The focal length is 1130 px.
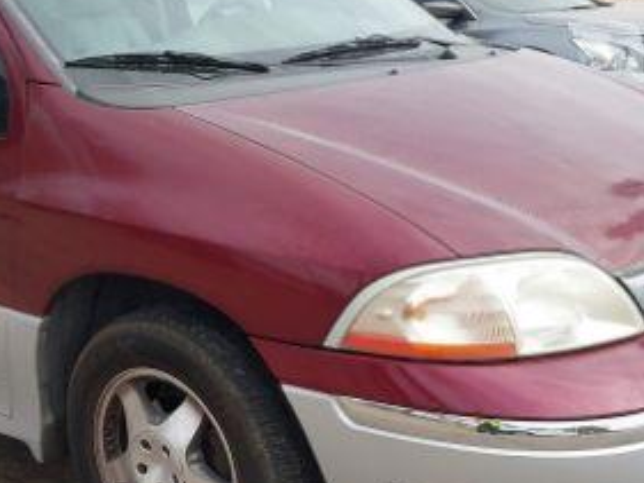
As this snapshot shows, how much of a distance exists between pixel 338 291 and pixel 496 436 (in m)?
0.42

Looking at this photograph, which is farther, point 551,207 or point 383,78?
point 383,78

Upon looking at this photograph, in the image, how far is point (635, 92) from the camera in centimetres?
350

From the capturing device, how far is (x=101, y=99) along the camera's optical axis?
2744 millimetres

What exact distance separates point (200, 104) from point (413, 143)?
1.70 ft

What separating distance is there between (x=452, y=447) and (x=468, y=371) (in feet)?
0.50

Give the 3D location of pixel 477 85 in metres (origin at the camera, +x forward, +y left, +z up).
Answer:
(3.16, -0.42, 0.42)

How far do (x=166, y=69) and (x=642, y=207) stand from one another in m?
1.21

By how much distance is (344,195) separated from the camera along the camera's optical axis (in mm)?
2408

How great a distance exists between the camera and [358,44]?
3.40 meters

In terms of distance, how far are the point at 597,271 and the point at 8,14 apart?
5.22 ft

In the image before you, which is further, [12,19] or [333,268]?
[12,19]

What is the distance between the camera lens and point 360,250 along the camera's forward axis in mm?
2323

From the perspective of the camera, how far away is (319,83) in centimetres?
300

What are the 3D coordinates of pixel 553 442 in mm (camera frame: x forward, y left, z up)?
(2258, -441, -389)

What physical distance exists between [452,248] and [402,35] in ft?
4.68

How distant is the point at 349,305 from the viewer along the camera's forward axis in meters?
2.32

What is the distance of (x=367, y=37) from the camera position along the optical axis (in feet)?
11.4

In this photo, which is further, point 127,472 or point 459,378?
point 127,472

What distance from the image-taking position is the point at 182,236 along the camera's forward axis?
2.49m

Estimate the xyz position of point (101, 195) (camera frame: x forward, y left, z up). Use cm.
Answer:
(265, 52, 11)
